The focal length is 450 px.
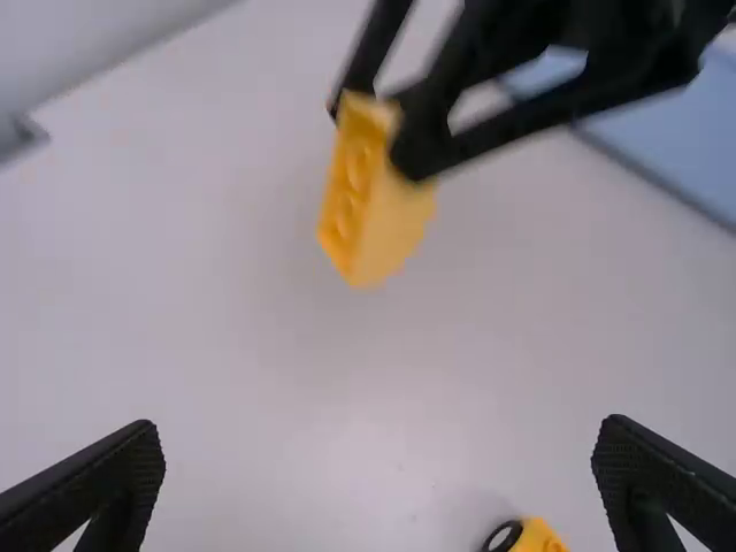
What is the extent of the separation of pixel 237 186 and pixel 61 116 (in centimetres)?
14.3

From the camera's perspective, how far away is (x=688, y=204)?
0.421 meters

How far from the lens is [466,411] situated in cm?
28.6

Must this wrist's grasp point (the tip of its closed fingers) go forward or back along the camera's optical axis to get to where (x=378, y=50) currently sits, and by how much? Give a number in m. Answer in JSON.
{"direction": "forward", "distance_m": 0.034}

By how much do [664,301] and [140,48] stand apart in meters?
0.496

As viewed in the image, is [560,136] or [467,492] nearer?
[467,492]

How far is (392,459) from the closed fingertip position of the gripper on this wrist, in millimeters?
184

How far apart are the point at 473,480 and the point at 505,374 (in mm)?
73

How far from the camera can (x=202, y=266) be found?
29.7cm

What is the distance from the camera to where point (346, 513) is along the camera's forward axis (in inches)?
9.70

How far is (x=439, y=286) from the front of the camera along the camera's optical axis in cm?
32.6

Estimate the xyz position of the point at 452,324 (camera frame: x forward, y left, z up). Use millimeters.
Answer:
(313, -52, -31)

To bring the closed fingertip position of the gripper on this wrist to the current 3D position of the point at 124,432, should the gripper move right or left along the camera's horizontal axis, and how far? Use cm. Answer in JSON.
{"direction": "left", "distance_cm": 4.8}

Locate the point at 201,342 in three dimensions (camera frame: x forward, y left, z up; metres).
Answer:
(0.274, 0.108, -0.038)

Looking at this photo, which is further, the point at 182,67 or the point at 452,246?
the point at 182,67

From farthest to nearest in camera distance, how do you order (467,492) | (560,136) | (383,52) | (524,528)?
(560,136) > (467,492) > (524,528) > (383,52)

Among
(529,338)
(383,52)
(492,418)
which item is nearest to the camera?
(383,52)

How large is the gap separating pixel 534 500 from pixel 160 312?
256 mm

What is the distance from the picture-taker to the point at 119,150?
32.7 cm

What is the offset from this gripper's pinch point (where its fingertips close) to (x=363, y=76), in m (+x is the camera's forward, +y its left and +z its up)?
(0.035, 0.005, 0.093)

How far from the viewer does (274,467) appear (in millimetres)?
250

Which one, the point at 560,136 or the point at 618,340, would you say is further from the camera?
the point at 560,136

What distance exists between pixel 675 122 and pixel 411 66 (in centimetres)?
28.4

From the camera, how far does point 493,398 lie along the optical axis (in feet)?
0.966

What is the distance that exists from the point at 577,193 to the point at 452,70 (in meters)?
0.342

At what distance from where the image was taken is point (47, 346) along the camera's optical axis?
0.255 meters

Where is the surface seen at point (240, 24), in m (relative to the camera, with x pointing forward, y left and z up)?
(0.416, 0.128, 0.239)
